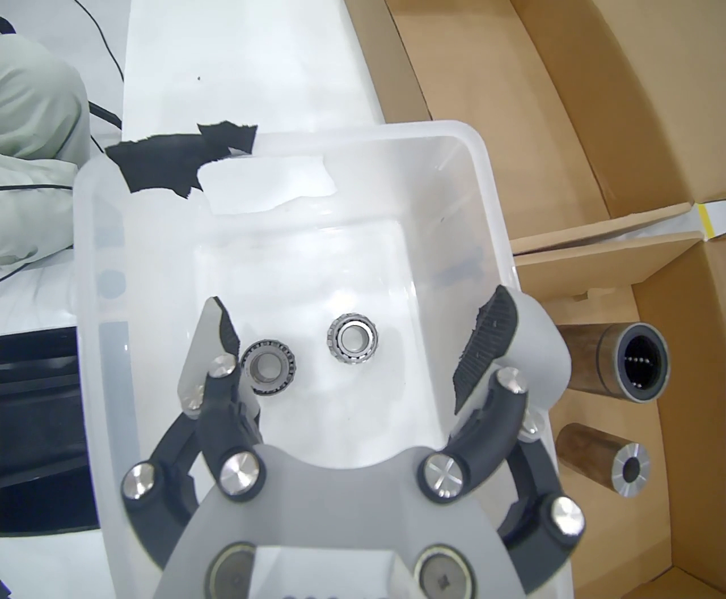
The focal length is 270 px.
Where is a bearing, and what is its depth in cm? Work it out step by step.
Pixel: (353, 340)
Edge pixels: (327, 338), (378, 338)
Apparent size = 378 - 327 = 51 px
Real size ≈ 3.7 cm
Distance from the camera = focal length * real size / apparent size = 270 * 3.7 / 51 = 19.6 cm
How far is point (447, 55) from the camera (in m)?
0.26
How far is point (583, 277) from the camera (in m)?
0.20
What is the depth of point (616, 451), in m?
0.17
